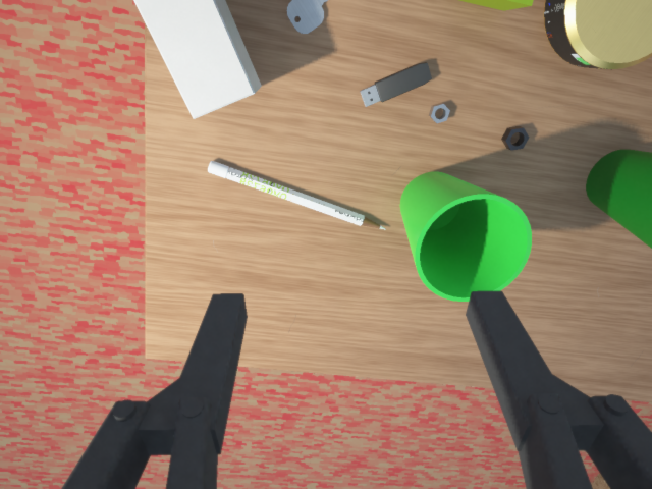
(1) ok so the block @ (x=201, y=51) and the cup @ (x=464, y=235), which one is further away from the camera in this shot
Solution: cup
(2) From the camera, how far is the nut @ (x=444, y=114)? Use centimeters. Round it. Leave out the unit.
Solution: 33
(3) The point at (x=99, y=249) from the pencil @ (x=289, y=195), distance? Use centimeters. Round it. Leave out the unit.
Solution: 88
(4) How far does the pencil @ (x=289, y=195) lie from the point of view of this shot? Use centimeters. Round it. Leave out the unit.
Solution: 34
(5) Please tell me the depth of the USB stick @ (x=396, y=84) as seen from the camera. Use centimeters. Round it. Leave out the unit.
Solution: 32
(6) From where this photo was taken, how far away is the point at (x=582, y=92)? Use centimeters. Round it. Leave out the unit.
Solution: 33
(7) Depth of the point at (x=99, y=249) from the viewer? Use centimeters. Round it. Leave out the unit.
Solution: 105
(8) How far into the scene is the point at (x=236, y=397), counting from the camera? Use centimeters. Round it. Leave out the unit.
Solution: 127
